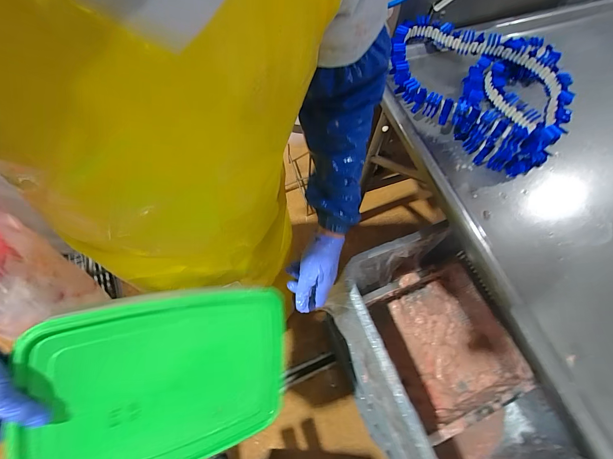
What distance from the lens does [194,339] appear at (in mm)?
508

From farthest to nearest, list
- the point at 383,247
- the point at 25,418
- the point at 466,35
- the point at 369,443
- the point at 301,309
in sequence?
the point at 369,443
the point at 466,35
the point at 383,247
the point at 301,309
the point at 25,418

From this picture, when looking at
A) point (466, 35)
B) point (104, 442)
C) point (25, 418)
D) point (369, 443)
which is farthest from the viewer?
point (369, 443)

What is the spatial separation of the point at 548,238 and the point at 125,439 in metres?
0.815

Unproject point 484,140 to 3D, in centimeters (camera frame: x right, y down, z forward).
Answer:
(38.6, -19.4, 65.7)

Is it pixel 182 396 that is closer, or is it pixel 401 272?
pixel 182 396

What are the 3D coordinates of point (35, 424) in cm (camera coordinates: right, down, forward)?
(-32.1, 23.0, 38.2)

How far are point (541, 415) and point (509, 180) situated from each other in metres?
0.564

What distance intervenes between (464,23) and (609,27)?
58.0cm

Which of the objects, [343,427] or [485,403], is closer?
[485,403]

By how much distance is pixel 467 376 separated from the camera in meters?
0.804

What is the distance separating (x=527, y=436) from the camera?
0.715 metres

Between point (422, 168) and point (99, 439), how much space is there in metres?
0.721

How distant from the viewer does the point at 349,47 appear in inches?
13.59

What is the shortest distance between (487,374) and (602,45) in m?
1.064

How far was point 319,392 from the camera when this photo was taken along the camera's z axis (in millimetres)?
1304

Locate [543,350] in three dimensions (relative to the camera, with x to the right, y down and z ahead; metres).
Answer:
(0.408, 0.206, 0.532)

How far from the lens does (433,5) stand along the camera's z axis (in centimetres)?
78.3

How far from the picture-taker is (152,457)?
45.7cm

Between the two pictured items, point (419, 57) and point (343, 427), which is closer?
point (419, 57)

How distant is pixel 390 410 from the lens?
0.649 meters

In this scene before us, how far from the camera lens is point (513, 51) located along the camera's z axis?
0.739 m

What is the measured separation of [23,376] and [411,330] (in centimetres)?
77.8
